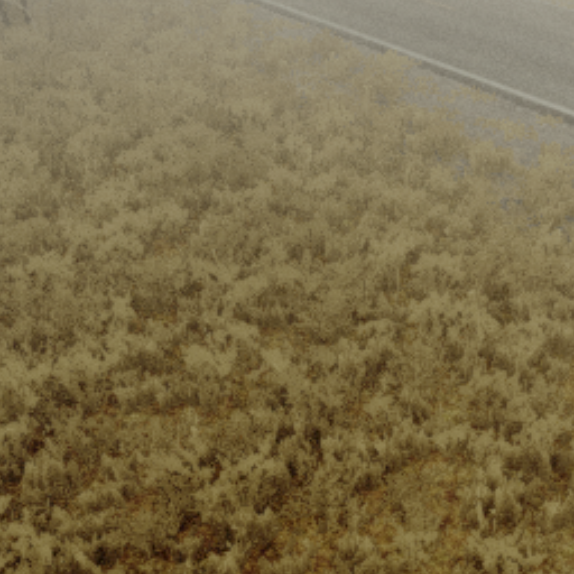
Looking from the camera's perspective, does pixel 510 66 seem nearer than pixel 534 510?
No

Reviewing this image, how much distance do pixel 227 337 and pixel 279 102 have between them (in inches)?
253

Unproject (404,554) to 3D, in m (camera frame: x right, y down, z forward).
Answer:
(0.91, 1.96, 5.41)

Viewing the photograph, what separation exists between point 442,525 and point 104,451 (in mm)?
2932

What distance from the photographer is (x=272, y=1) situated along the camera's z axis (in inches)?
789

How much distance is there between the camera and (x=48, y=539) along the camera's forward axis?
5.49m

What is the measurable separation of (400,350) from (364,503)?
1.46m

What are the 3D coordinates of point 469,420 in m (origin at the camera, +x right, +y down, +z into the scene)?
(1.76, 1.26, 6.72)

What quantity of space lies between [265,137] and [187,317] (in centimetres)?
430

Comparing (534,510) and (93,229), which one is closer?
(534,510)

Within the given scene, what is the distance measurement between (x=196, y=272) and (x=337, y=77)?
7.69 metres

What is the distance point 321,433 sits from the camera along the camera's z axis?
6522 mm

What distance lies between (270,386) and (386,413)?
1100 mm

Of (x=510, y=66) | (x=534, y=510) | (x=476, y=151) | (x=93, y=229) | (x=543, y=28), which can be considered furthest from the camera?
(x=543, y=28)

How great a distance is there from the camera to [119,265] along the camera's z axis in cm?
879

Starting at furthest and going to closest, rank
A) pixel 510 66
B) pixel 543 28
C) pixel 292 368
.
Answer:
pixel 543 28, pixel 510 66, pixel 292 368

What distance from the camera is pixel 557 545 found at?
5.52m

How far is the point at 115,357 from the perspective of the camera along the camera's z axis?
7032mm

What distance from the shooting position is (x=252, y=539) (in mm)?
5814

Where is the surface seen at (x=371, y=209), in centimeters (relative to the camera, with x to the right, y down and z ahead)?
(120, -108, 978)

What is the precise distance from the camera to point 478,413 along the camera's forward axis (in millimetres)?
6509

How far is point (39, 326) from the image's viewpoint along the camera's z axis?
25.5ft

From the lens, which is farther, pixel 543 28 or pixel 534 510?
pixel 543 28
